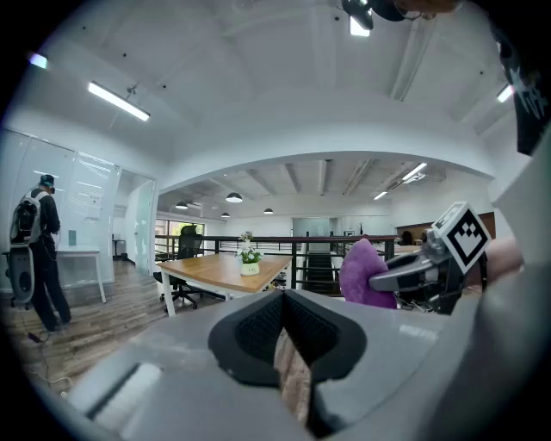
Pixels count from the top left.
Is the potted plant @ (250, 262) out past 2 m from the camera?
A) No B) Yes
Answer: A
Q: distance between the potted plant @ (250, 262) and the point at (291, 114)?
A) 2.31 m B) 1.31 m
Answer: A
Which one is farther, camera-wise: the point at (331, 130) or the point at (248, 127)?
A) the point at (248, 127) B) the point at (331, 130)
Answer: A
Compared with the point at (218, 284), is the point at (272, 137) farther from the camera?
A) No B) Yes
Answer: B
